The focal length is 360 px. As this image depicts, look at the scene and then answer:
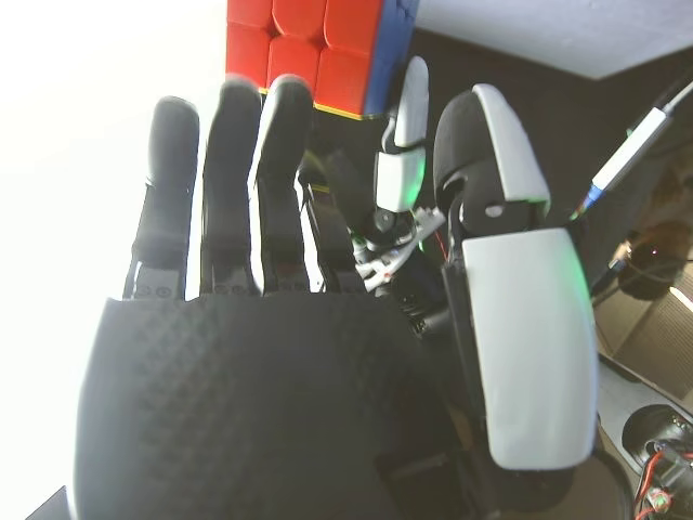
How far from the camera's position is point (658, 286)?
4.584ft

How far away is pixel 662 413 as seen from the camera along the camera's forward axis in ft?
1.362

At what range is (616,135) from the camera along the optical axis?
834 mm

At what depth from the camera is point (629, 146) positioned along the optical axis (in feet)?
1.256

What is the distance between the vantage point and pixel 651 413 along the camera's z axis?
16.77 inches

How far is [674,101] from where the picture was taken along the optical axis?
0.337 m
